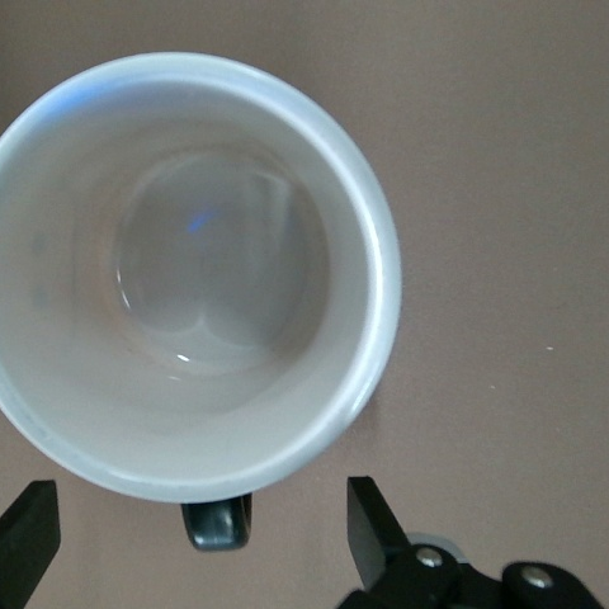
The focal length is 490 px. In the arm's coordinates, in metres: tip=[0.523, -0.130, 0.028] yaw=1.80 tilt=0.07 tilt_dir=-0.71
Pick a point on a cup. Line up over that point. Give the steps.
Cup: pixel (178, 259)
Spot straight below the gripper: (204, 485)
Offset right in the picture ≈ -0.013 m
Offset up in the picture ≈ 0.073 m
Picture right, in the arm's axes = (cos(yaw), sin(yaw)) = (cos(1.80), sin(1.80)) = (-0.227, 0.974)
Picture up, in the arm's axes = (-sin(yaw), cos(yaw)) = (-0.974, -0.227)
Move = offset right * picture right + offset up * picture up = -0.013 * (-0.227, 0.974) + 0.073 * (-0.974, -0.227) = (-0.068, -0.029) m
Goal = tip + move = (0.523, -0.130) + (-0.068, -0.029) = (0.455, -0.159) m
Length of the move = sqrt((-0.068)^2 + (-0.029)^2) = 0.074 m
Lined up before the move (within 0.02 m)? 0.074 >= 0.02, so no
